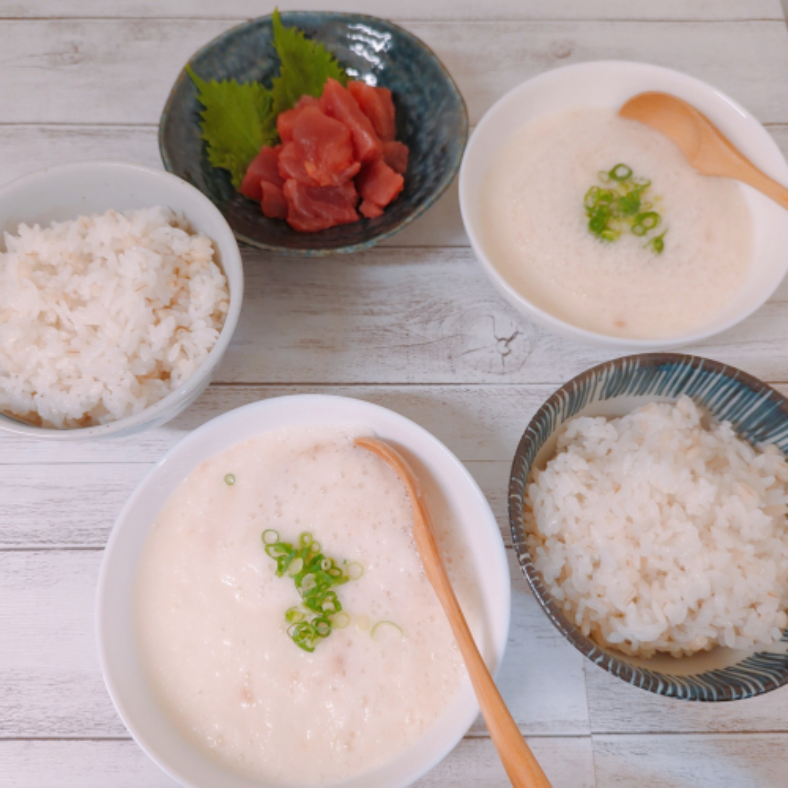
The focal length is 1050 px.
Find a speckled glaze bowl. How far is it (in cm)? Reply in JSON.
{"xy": [361, 62], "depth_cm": 50.1}
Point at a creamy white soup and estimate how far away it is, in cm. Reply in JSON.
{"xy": [621, 263], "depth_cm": 46.4}
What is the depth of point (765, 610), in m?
0.393
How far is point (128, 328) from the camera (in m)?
0.423
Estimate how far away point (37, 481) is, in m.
0.454
